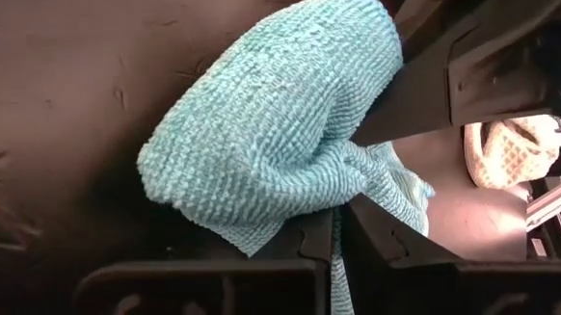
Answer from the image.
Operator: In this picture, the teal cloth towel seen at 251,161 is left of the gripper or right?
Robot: Hmm, left.
